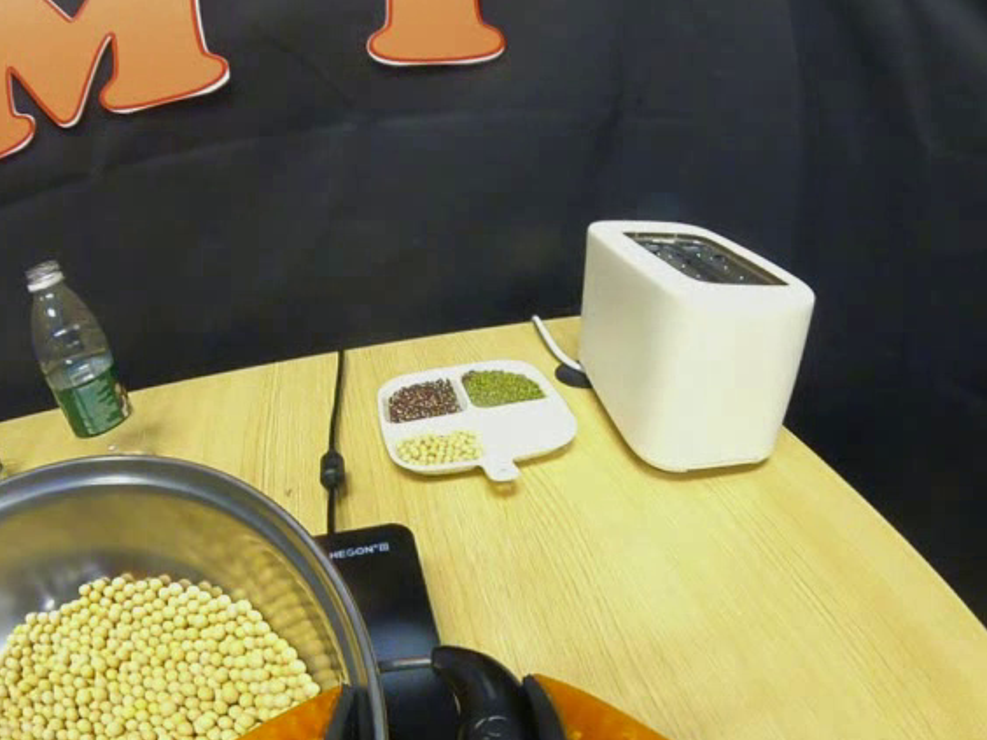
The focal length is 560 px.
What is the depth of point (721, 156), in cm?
62.7
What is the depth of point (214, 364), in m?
0.71
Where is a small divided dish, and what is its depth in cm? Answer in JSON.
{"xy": [524, 427], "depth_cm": 46.5}
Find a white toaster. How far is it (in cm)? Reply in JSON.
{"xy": [695, 310], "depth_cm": 31.6}
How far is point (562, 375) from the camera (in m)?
0.54
